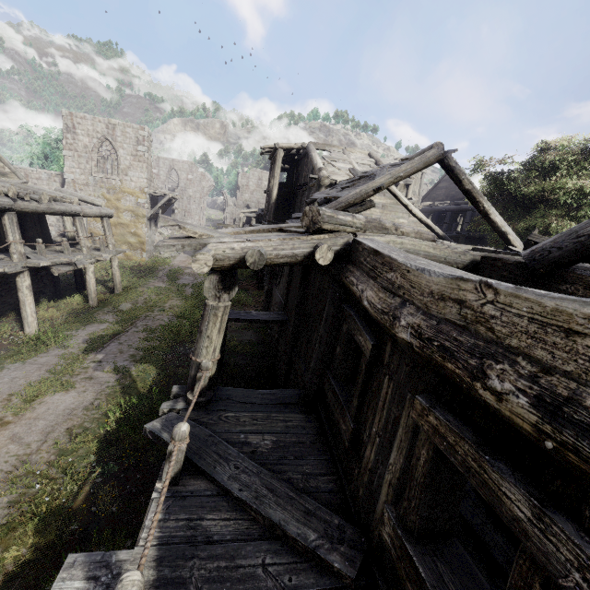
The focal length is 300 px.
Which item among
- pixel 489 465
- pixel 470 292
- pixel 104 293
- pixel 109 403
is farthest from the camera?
pixel 104 293

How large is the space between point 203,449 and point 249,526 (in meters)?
1.21

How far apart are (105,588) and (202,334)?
120 inches

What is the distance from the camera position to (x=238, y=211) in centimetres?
5059

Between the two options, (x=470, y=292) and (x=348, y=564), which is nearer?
(x=470, y=292)

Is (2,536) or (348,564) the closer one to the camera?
(348,564)

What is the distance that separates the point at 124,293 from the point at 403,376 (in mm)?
18846

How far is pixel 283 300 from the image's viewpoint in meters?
11.1

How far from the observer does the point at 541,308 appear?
1.67 meters

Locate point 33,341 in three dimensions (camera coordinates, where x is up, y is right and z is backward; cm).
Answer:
(-168, -943, -1064)

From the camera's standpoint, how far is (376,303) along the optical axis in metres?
3.43

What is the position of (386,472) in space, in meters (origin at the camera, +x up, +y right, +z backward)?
(-1.77, 0.91, -2.94)

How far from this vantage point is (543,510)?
4.66 feet

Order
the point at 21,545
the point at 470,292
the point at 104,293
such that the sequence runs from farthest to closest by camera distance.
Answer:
the point at 104,293
the point at 21,545
the point at 470,292

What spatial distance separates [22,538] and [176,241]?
17.1 ft

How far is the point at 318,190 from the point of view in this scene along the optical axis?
1705cm

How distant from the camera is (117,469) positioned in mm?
6105

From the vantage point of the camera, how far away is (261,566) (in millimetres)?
2844

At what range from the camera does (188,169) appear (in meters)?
47.2

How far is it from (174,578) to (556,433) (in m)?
3.30

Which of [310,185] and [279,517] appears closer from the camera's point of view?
[279,517]

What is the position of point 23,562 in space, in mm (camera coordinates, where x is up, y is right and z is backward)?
(-3961, -4016, -4363)

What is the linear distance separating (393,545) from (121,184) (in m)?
29.6
